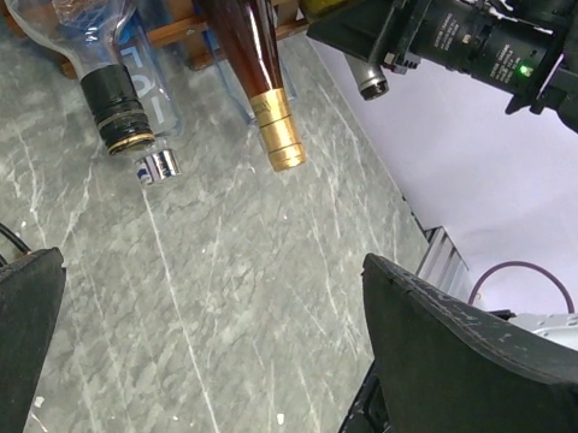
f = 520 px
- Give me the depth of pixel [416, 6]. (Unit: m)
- 0.46m.
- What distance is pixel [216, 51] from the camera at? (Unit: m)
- 0.52m.
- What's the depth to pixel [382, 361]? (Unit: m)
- 0.13m.
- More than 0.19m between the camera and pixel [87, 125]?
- Yes.
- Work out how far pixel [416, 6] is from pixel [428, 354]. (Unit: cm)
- 43cm.
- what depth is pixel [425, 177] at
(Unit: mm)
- 860mm.
